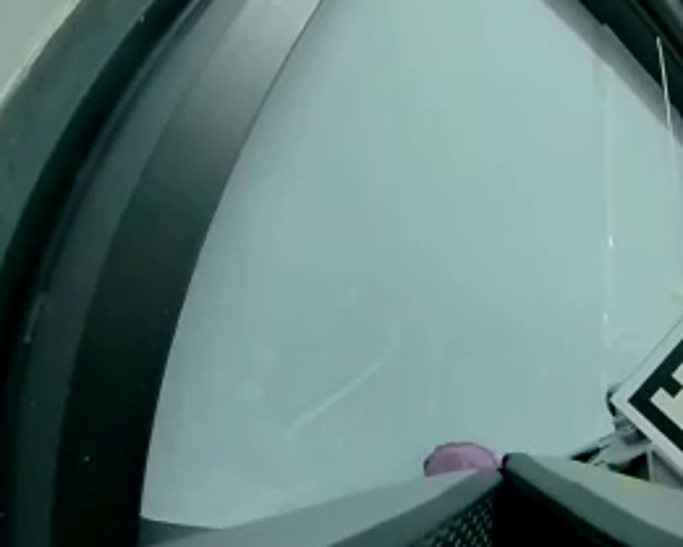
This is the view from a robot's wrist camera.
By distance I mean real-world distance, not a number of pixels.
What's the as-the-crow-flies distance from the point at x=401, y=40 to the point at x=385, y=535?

366mm.

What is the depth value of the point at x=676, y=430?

131mm.

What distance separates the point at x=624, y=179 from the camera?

428mm.

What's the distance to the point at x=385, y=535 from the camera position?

73mm.

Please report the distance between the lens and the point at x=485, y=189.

334mm.

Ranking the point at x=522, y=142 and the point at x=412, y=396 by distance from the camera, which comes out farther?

The point at x=522, y=142.

